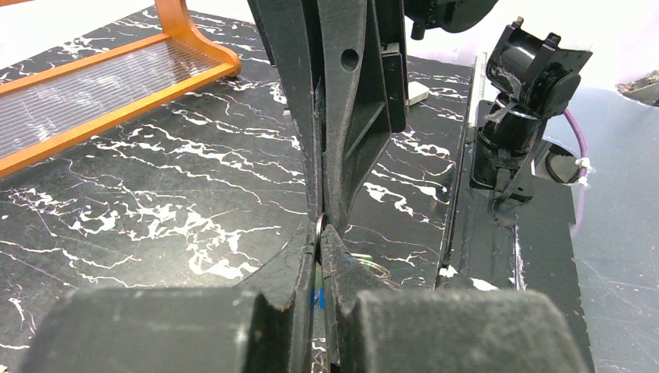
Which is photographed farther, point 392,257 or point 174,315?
point 392,257

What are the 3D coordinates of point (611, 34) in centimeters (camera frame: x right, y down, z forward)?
(48.0, -25.8, 55.2)

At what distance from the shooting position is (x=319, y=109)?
15.4 centimetres

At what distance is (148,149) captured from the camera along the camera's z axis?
1.350 ft

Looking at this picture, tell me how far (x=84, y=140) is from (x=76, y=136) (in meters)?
0.03

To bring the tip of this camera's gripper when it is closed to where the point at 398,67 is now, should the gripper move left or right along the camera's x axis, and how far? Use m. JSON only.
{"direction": "right", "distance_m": 0.041}

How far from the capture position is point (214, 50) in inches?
21.04

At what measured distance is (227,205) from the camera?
356 millimetres

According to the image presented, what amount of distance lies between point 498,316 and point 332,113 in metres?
0.13

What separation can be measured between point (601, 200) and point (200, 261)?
449 mm

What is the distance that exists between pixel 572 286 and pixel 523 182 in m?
0.13

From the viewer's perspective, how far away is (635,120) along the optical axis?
1.692ft

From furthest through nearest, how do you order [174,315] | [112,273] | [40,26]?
[40,26], [112,273], [174,315]

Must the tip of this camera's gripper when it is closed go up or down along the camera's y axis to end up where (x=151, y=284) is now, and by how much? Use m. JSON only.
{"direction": "down", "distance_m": 0.065}

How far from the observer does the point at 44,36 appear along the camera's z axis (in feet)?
2.00

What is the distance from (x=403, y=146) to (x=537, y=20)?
194 mm

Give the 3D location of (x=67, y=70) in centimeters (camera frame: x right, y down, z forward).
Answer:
(-38.7, -18.1, 50.1)

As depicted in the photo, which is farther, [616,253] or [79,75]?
[79,75]

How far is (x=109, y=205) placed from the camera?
1.137ft

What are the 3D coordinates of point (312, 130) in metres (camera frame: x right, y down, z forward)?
(-0.005, -0.027, 0.152)

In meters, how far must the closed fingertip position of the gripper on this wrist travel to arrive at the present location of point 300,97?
0.06

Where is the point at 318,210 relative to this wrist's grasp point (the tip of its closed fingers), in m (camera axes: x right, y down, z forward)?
(0.000, -0.008, 0.003)

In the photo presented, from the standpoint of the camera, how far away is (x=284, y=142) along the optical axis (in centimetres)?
43.3

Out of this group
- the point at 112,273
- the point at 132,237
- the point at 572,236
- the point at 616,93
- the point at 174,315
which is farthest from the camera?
the point at 616,93

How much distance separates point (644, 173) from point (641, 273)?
0.591ft

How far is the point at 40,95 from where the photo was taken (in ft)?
1.53
